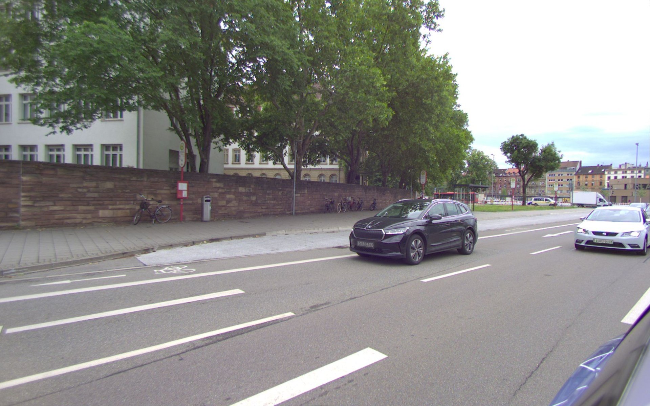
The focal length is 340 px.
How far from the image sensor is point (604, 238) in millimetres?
10350

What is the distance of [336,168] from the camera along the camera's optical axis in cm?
6153

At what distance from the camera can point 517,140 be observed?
51.5 metres

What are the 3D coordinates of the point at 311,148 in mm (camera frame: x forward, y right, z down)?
(25743, -717, -3779)

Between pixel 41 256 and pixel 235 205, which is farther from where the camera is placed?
pixel 235 205

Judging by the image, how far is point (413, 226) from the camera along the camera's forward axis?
8.19 meters

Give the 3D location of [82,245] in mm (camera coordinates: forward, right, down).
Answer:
(9005, -6374, 1205)

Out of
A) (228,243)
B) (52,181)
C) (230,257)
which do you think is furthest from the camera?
(52,181)

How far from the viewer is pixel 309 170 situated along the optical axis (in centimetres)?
6267

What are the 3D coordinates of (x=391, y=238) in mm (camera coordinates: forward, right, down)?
(8059, 1709, 897)

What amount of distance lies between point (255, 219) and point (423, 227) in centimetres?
1074

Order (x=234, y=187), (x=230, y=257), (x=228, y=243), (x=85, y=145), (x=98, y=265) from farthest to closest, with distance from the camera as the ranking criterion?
(x=85, y=145)
(x=234, y=187)
(x=228, y=243)
(x=230, y=257)
(x=98, y=265)

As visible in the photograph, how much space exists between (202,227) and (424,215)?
8977mm

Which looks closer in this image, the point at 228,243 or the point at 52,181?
the point at 228,243

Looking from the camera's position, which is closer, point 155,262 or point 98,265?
point 98,265

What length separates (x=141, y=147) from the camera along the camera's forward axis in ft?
70.6

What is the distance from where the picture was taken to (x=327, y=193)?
81.1 feet

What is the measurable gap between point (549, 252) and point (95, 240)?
538 inches

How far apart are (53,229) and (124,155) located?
1154 cm

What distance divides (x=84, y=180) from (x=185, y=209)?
413 cm

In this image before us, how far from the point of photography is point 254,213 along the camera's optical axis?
18.9m

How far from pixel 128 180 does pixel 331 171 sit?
1939 inches

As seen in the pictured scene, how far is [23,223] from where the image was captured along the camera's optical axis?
37.1ft
